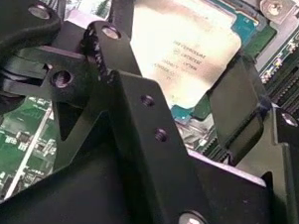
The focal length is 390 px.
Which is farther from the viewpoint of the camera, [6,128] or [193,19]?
[6,128]

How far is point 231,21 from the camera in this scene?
0.463 ft

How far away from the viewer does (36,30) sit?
3.87 inches

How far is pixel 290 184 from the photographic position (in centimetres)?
8.9

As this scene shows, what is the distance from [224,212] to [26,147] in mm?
136

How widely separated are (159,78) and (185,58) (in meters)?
0.013

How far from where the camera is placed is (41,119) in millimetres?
184

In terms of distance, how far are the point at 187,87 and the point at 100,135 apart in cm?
6.7

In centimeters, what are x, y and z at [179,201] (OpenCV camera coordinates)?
(0.5, 1.5, 6.8)

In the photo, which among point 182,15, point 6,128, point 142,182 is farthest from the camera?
point 6,128

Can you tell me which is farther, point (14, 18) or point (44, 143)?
point (44, 143)

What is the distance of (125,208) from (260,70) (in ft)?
0.352

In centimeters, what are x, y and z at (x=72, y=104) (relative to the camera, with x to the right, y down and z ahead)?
(-2.2, -0.2, 11.3)

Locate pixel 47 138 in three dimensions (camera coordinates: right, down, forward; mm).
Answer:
(-49, 12, 192)

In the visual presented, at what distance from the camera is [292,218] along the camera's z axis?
0.266 feet

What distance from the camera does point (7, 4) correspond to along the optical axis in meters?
0.099

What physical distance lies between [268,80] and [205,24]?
4.2 cm

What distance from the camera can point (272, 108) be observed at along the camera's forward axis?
121 mm

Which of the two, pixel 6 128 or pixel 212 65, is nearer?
pixel 212 65

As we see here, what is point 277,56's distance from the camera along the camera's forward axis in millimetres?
157

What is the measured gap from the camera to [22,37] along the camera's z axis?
0.094m

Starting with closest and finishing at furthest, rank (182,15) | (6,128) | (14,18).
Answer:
(14,18), (182,15), (6,128)

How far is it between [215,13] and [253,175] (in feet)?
0.205
